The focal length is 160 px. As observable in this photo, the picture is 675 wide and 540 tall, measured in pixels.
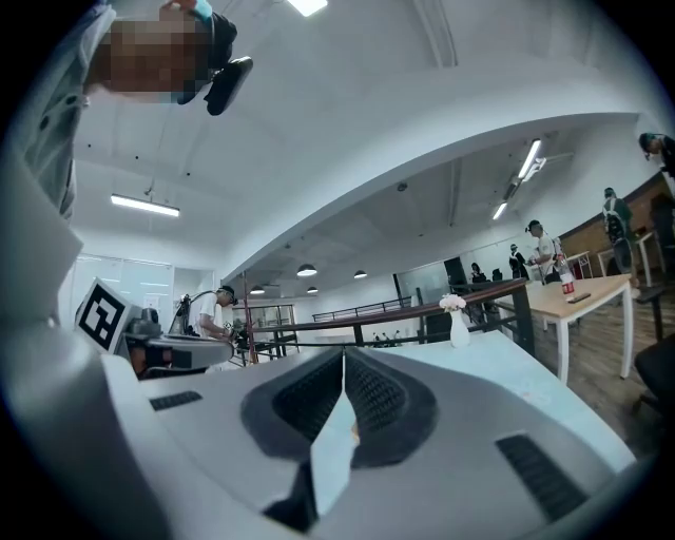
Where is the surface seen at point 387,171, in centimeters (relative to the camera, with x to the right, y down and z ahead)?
(38.3, -85.9, 125.8)

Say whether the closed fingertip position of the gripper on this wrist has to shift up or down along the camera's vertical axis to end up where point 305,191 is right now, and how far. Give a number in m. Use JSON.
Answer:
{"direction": "up", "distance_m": 1.026}

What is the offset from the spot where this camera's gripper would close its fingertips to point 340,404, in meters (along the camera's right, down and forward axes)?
(-0.008, 0.430, 0.355)

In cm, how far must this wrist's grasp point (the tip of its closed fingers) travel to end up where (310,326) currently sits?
165.7

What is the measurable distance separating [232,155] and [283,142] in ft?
3.05

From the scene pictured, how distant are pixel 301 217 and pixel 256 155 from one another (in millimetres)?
1751

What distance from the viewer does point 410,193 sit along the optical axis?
12.554 feet

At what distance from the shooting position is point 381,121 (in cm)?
141.0

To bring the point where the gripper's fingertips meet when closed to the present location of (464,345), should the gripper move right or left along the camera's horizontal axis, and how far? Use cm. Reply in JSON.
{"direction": "right", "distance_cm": 63.7}

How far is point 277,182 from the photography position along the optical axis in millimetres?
2329

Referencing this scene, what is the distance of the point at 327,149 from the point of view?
179.9cm

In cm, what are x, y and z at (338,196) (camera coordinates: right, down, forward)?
(-6.3, -72.3, 152.6)

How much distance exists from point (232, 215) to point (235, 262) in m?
1.40

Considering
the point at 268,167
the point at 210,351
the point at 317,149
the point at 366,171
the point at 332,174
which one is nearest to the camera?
the point at 210,351

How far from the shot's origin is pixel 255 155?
222.0cm

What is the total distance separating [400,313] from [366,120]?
220.2 cm

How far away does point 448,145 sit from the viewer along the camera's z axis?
0.97 m

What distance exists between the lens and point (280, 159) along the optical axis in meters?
2.38

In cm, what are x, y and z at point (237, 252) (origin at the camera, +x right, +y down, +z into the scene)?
(-210.8, -31.0, 280.3)

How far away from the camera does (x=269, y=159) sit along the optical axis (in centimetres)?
235.9

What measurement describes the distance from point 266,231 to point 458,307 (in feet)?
8.14

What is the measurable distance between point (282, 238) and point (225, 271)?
2159mm

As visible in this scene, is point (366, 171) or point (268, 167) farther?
point (268, 167)

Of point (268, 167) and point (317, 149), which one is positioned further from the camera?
point (268, 167)

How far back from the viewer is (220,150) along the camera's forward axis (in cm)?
190.5

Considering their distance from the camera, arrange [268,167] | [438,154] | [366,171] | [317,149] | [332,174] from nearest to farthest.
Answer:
[438,154]
[366,171]
[332,174]
[317,149]
[268,167]

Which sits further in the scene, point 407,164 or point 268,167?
point 268,167
